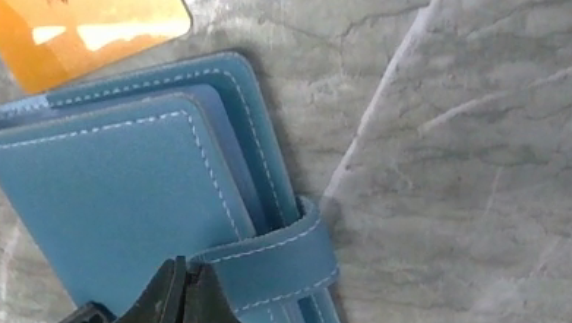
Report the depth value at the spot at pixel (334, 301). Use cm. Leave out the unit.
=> 18.4
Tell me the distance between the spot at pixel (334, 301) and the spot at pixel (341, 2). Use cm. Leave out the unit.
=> 8.7
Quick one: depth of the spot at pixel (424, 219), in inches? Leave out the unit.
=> 6.4
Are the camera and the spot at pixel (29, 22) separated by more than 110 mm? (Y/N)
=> Y
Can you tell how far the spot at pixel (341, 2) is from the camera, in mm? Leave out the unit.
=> 137
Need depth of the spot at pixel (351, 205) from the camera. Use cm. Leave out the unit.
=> 16.5
